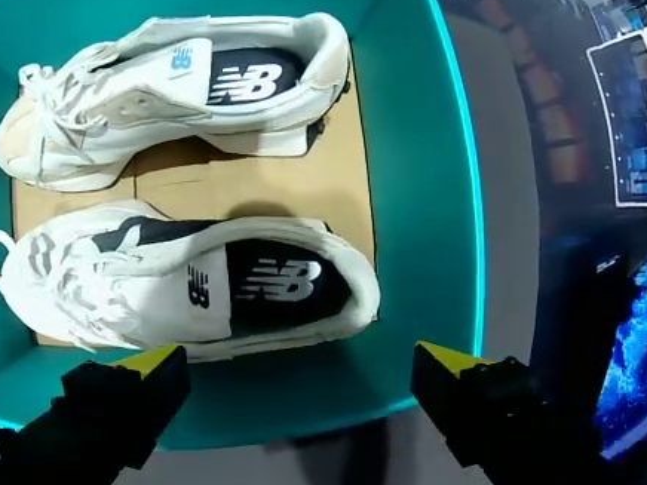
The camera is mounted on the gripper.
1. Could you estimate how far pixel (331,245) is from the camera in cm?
17.6 cm
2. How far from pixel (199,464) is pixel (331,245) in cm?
29.1 cm
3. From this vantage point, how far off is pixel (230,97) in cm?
20.6 cm
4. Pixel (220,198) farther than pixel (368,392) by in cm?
8.1 cm
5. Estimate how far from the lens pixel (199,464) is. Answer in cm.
26.1 cm
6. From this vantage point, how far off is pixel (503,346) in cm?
37.1 cm
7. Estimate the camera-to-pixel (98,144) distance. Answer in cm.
15.6 cm
